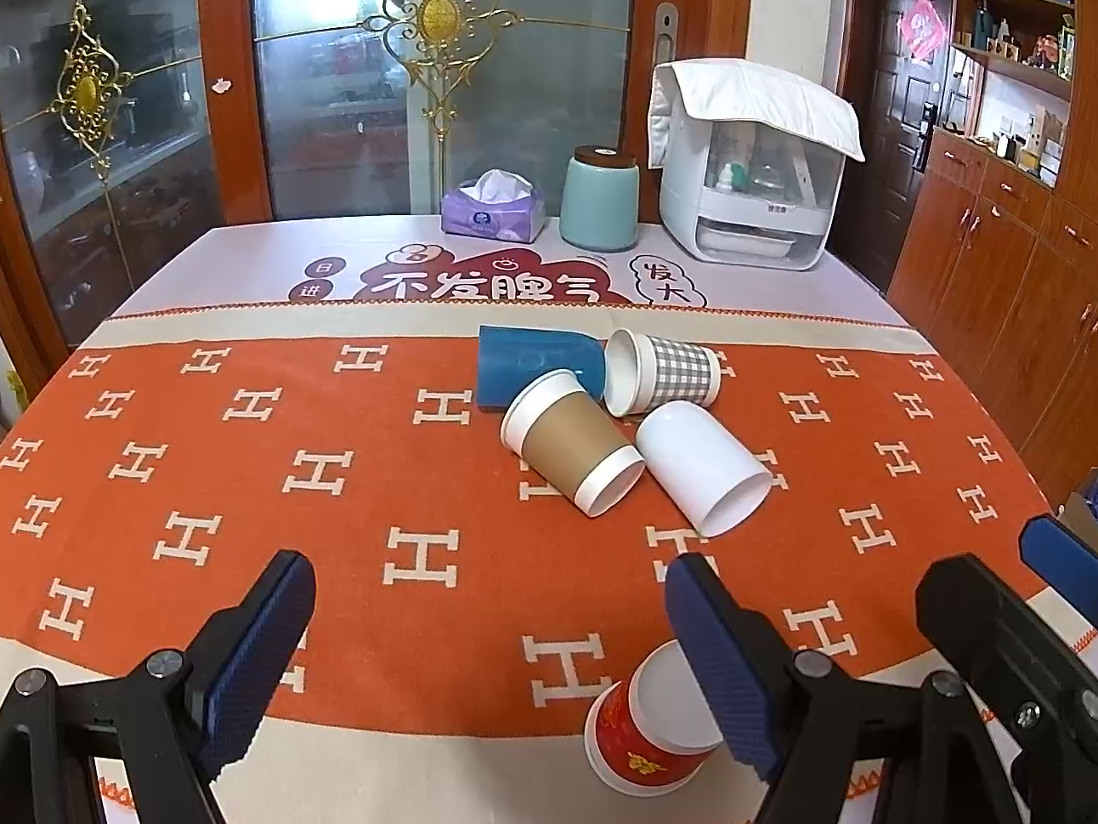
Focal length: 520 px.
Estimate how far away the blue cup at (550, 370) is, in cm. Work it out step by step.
Real span ≈ 10.6 cm
Endpoints: (478, 367), (604, 373)
Span in the image = √((604 − 478)² + (373 − 367)²) = 126 px
Distance = focal length × real span / span in the image = 520 × 10.6 / 126 = 43.7 cm
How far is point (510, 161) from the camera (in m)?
0.868
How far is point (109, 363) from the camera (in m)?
0.510
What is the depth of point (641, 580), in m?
0.332
